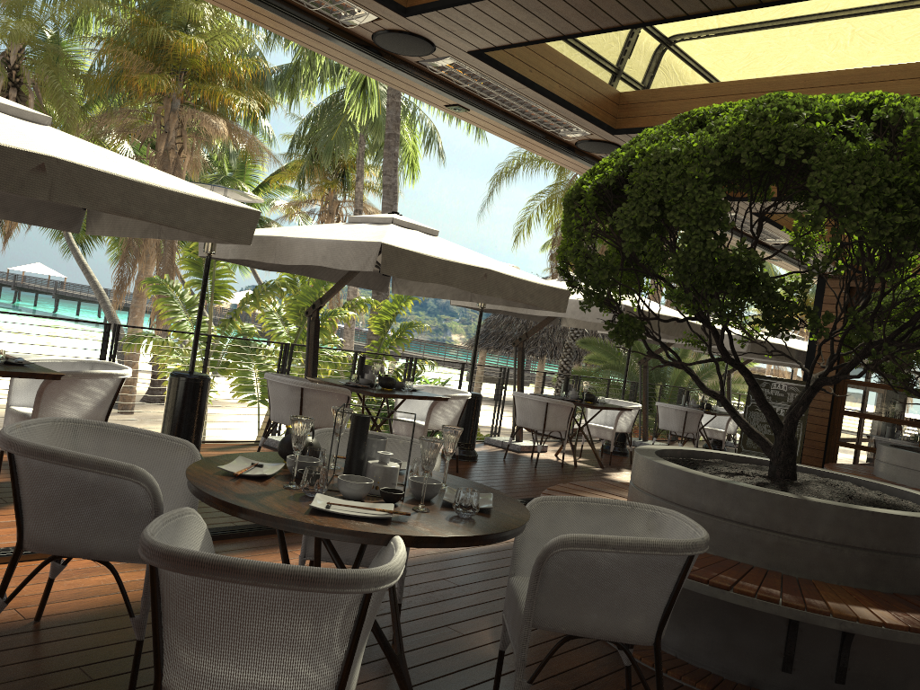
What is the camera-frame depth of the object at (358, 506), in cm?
236.3
